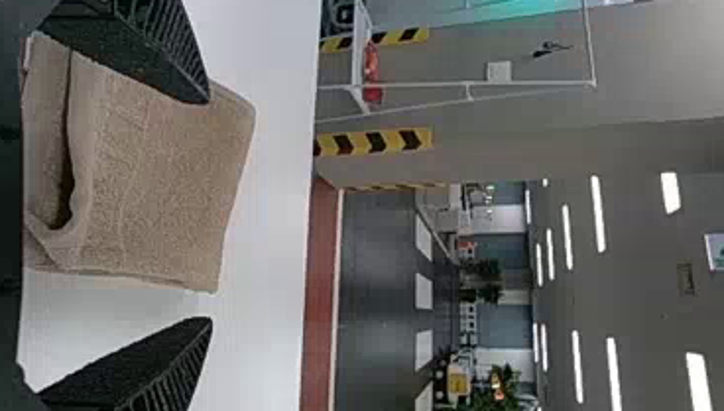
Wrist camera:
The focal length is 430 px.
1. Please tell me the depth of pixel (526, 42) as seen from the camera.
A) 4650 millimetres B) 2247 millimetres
B) 2247 millimetres
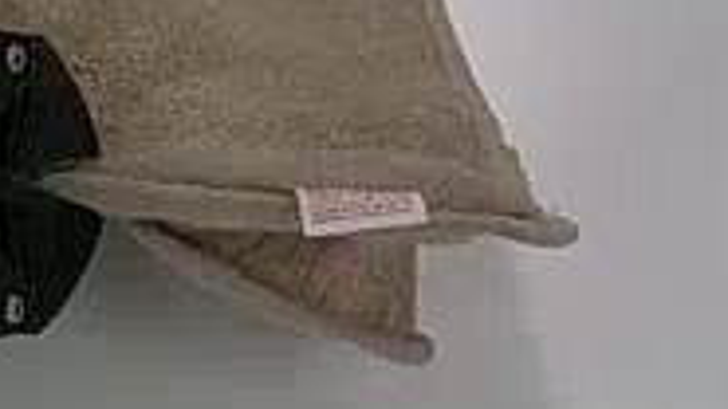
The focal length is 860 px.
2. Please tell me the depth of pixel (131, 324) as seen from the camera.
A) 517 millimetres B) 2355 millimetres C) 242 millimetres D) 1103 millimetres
C) 242 millimetres
